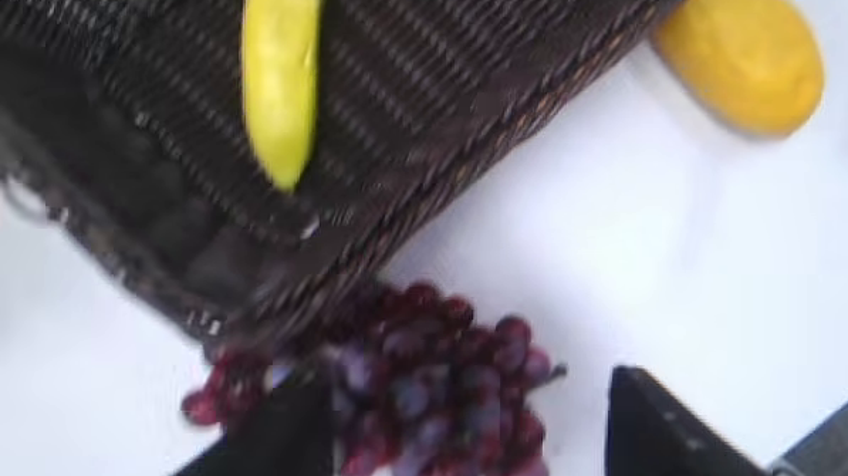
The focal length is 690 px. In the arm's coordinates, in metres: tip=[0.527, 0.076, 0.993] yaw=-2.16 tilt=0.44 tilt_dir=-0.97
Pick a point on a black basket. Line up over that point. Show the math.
Black basket: at (472, 17)
Spot straight below the gripper: (388, 320)
Offset right in the picture ≈ 0.038 m
Offset up in the picture ≈ 0.147 m
Picture right, in the arm's axes = (cos(yaw), sin(yaw)) = (cos(-2.16), sin(-2.16)) = (-0.556, -0.831)
Picture up, in the arm's axes = (-sin(yaw), cos(yaw)) = (0.831, -0.556)
Move = offset right × picture right + offset up × picture up = 0.038 × (-0.556, -0.831) + 0.147 × (0.831, -0.556) = (0.101, -0.113) m
Target = tip + move = (0.527, 0.076) + (0.101, -0.113) = (0.628, -0.037) m
Length of the move = √(0.101² + (-0.113)²) = 0.152 m
Already lined up (within 0.02 m)? 0.152 ≥ 0.02, so no
